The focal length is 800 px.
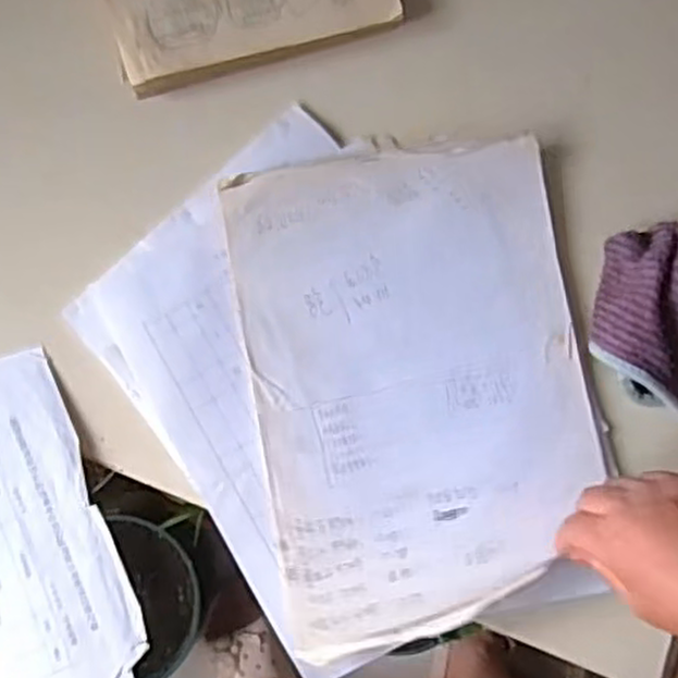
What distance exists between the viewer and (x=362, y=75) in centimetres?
53.3

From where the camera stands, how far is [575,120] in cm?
53.7

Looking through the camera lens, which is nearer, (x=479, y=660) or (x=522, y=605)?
(x=522, y=605)

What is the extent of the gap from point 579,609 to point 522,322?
183mm

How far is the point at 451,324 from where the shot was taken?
52.0 centimetres

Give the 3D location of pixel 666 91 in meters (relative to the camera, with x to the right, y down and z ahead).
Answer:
(0.217, -0.165, 0.545)

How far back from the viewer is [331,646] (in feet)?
1.528

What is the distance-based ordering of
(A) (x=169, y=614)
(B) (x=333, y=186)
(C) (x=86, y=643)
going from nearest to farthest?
(C) (x=86, y=643) < (B) (x=333, y=186) < (A) (x=169, y=614)

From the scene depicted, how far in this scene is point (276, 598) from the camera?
49.2 cm

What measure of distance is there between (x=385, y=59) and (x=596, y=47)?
0.140m

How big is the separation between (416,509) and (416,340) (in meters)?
0.106

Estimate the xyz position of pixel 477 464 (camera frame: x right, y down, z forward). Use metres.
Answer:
(0.086, 0.079, 0.513)

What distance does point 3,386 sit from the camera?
0.489 metres

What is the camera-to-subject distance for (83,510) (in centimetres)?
48.0

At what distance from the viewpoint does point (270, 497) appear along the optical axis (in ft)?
1.627

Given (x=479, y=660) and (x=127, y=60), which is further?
(x=479, y=660)

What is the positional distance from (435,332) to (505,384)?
0.055m

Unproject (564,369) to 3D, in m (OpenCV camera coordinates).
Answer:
(0.143, 0.019, 0.521)

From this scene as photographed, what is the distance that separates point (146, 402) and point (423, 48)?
0.296 m

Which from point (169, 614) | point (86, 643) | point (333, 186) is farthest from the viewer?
point (169, 614)

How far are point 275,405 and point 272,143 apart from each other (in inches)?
6.80

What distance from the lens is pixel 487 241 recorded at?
0.523 m
